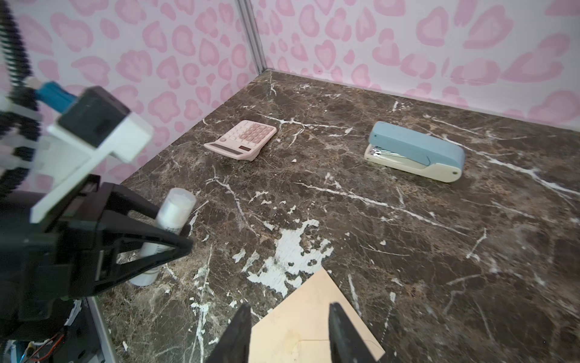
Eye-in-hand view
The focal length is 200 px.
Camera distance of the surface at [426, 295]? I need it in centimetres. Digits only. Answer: 25.8
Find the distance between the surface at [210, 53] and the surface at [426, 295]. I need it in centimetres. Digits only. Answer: 78.8
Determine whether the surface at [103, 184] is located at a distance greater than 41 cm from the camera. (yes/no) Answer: No
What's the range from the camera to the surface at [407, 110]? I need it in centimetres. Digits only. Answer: 46.4
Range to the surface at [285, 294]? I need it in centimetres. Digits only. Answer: 29.4
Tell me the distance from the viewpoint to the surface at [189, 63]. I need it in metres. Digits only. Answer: 0.627
